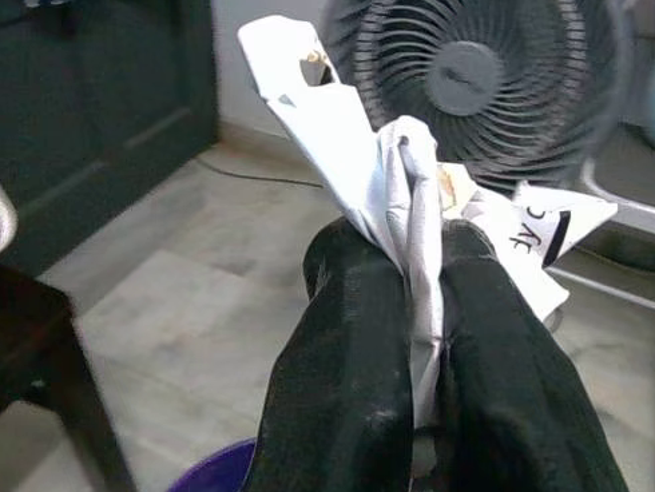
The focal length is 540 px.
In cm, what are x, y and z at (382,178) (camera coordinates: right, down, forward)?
(0.8, -1.0, 8.0)

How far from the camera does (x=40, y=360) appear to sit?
0.567m

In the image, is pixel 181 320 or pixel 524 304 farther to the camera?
pixel 181 320

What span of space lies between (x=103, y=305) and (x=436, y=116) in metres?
0.883

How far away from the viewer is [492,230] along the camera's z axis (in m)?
0.101

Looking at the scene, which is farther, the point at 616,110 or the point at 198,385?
the point at 198,385

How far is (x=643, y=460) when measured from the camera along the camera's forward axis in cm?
89.9

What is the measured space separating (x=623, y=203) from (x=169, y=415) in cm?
82.7

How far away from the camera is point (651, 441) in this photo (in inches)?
36.34

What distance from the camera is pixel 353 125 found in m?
0.084

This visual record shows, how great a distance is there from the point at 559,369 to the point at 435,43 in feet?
1.409

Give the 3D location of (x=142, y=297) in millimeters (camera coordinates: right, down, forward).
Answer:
(-383, 106, 1142)

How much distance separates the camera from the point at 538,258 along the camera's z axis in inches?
4.00

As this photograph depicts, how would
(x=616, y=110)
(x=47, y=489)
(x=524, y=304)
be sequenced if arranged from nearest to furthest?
(x=524, y=304), (x=616, y=110), (x=47, y=489)

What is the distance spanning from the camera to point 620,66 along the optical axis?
1.351 ft

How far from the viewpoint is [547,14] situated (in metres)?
0.413

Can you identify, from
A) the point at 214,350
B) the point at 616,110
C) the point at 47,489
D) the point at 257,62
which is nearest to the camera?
the point at 257,62

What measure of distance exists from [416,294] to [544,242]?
0.047 m

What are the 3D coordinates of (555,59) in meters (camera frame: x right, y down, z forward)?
(0.187, -0.153, 0.424)

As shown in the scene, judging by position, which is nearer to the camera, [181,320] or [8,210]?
[8,210]

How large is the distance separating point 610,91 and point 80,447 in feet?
2.420

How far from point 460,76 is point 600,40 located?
0.114m

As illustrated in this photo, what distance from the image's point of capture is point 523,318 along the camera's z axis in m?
0.063
